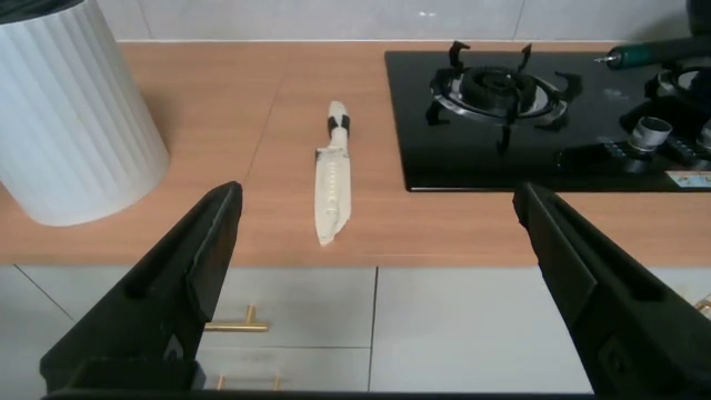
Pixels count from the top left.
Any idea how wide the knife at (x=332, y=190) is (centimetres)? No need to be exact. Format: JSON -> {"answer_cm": 4}
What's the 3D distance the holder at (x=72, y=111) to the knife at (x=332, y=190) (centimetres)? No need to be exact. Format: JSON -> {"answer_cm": 26}
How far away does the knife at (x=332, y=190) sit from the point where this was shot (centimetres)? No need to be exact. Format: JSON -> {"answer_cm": 42}
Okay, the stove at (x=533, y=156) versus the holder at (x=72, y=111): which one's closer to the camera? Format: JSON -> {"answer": "holder"}
